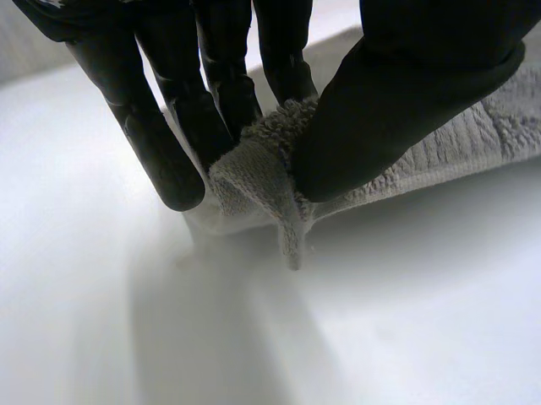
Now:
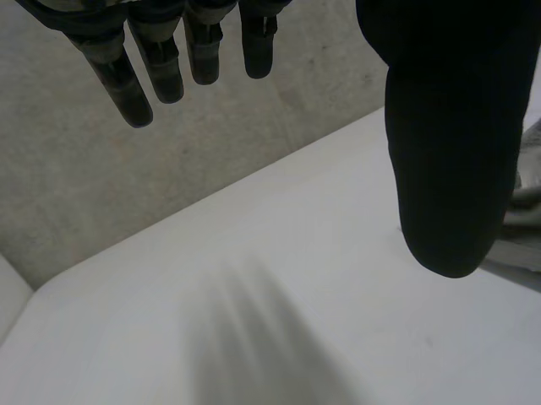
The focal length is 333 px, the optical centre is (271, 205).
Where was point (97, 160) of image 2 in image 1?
out of view
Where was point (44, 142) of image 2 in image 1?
out of view
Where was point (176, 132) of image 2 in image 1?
out of view
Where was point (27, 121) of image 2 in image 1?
out of view
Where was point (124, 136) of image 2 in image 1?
out of view
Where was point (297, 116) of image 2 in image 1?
out of view
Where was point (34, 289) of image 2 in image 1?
out of view
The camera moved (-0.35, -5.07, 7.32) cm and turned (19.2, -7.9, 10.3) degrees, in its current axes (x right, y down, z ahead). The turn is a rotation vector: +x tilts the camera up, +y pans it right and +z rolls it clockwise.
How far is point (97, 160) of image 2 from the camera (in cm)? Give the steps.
In image 1: out of view, so can't triangulate
Depth by eye ≈ 58.4 cm
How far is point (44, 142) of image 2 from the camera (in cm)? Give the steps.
In image 1: out of view, so can't triangulate
Depth by eye ≈ 54.9 cm
